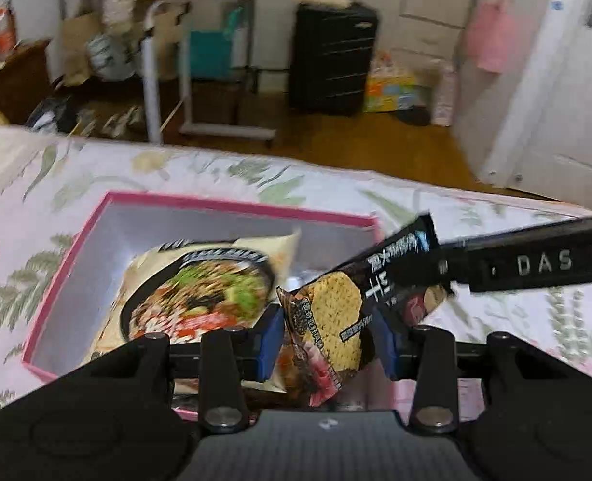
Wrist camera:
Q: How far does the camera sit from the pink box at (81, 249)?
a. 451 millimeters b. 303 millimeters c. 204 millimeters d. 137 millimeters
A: b
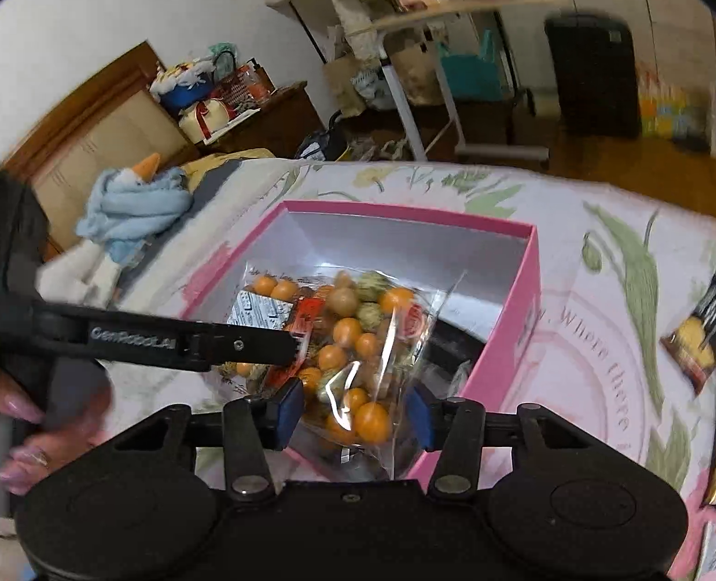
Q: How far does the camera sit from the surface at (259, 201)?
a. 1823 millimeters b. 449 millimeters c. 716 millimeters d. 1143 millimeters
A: c
